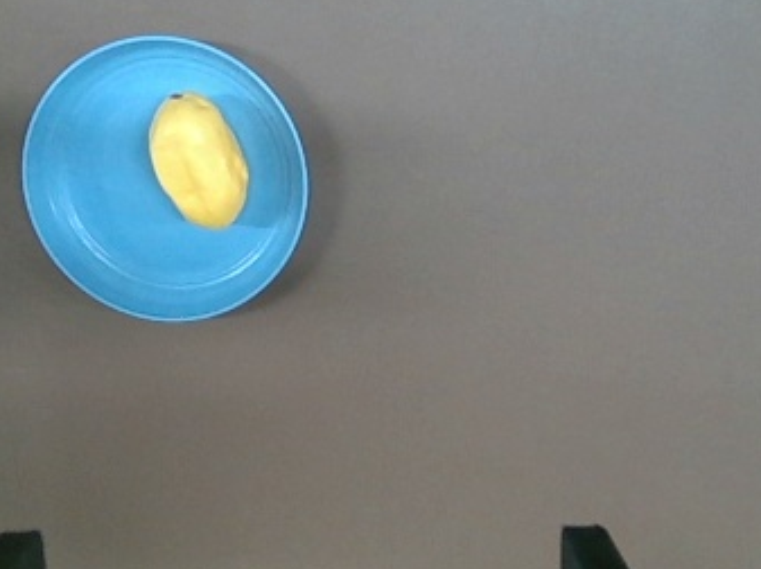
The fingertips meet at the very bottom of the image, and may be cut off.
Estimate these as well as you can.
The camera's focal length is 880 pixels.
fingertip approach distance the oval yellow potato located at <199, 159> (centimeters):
38.7
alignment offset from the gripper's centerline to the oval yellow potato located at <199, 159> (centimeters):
8.6 to the left; 5.6 up
